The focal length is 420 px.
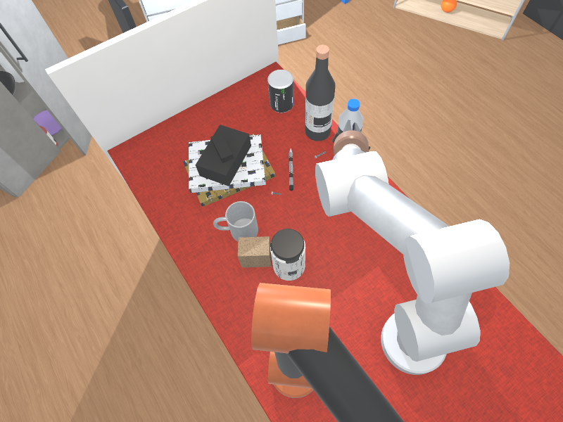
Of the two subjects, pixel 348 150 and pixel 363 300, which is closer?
pixel 348 150

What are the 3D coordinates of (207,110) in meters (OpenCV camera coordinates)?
(-0.230, -0.310, 1.288)

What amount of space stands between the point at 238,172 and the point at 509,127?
149.0 cm

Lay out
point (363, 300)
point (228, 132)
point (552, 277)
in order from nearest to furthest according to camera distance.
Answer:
point (363, 300)
point (228, 132)
point (552, 277)

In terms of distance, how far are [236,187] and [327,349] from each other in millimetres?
687

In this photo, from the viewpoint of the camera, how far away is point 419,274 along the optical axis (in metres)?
0.64

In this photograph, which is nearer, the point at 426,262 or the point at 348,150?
the point at 426,262

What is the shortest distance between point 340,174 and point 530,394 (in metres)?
0.64

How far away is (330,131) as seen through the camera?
121.5 cm

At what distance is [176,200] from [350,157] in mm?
549

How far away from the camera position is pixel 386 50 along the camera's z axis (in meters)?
2.23

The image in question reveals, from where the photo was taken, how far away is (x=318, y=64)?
3.260ft

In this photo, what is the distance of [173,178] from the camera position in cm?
117.9

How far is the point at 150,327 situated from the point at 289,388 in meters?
0.89

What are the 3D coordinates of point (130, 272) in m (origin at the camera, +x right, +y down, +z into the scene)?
(-0.620, 0.253, 1.709)

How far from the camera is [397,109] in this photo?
6.705 feet

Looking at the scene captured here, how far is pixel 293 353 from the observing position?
1.683 ft

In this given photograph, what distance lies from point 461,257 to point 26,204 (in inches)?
75.12

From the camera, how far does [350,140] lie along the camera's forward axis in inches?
35.48

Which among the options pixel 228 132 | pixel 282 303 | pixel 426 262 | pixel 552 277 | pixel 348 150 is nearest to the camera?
pixel 282 303

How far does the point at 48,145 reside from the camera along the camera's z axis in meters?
1.93

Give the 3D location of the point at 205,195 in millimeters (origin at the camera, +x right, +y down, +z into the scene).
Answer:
(-204, -43, 1125)

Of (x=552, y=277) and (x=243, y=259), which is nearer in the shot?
(x=243, y=259)
